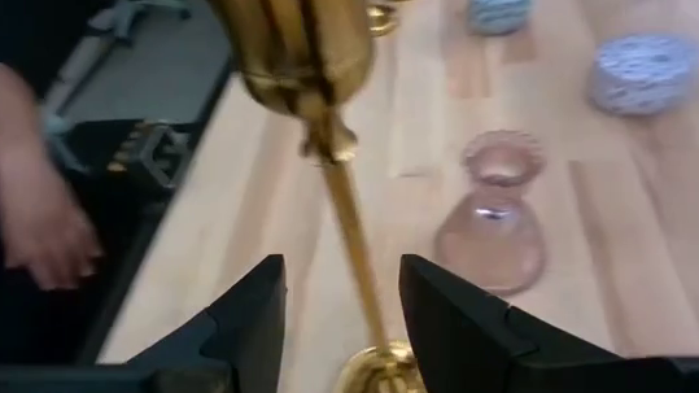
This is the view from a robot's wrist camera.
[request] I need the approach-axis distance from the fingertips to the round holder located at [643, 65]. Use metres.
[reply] 0.221 m
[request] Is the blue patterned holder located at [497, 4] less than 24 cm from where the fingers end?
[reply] no
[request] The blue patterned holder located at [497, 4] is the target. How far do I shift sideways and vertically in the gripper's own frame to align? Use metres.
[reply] right 0.166 m; up 0.095 m
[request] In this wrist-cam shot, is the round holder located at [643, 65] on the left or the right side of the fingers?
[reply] right
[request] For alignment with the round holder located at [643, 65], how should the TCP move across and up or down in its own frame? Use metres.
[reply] right 0.227 m; up 0.044 m
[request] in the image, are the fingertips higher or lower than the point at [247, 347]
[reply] higher
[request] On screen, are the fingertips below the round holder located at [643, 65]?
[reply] yes
